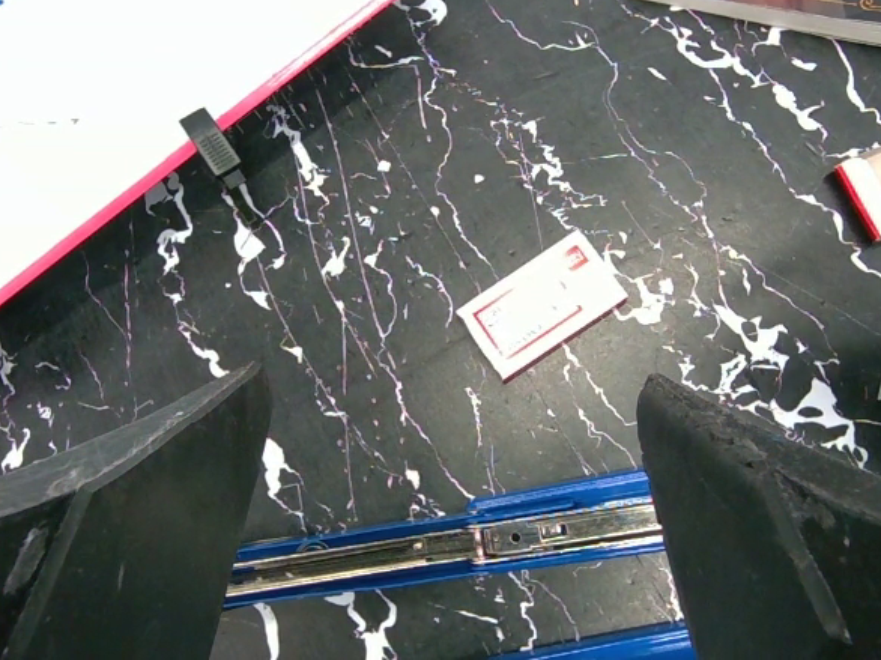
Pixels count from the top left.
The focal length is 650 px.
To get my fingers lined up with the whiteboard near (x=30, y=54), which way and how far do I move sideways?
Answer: 17.6 cm left, more or less.
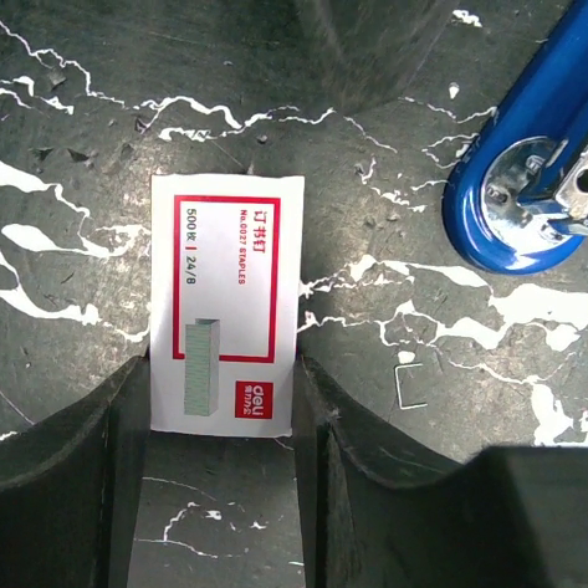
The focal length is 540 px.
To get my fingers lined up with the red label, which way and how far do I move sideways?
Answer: 0.9 cm right, more or less.
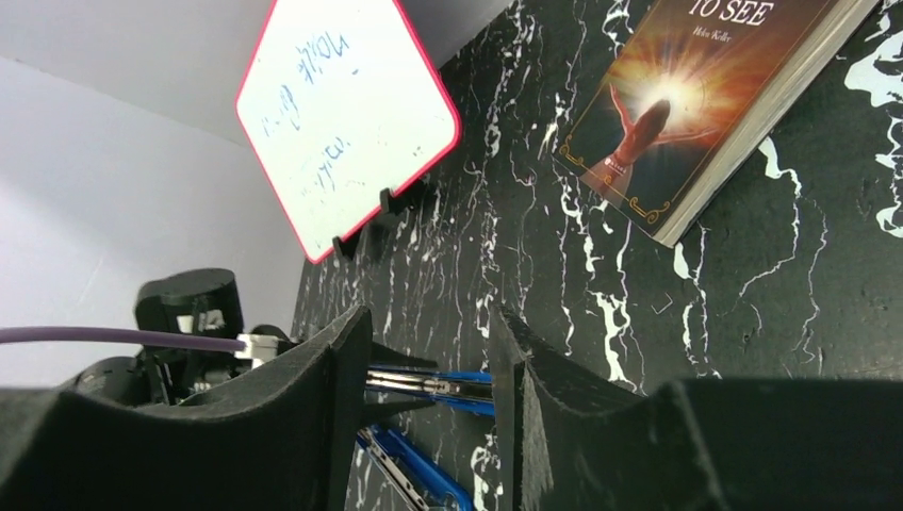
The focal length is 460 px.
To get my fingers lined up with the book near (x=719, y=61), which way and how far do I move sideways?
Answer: 17.7 cm right, more or less.
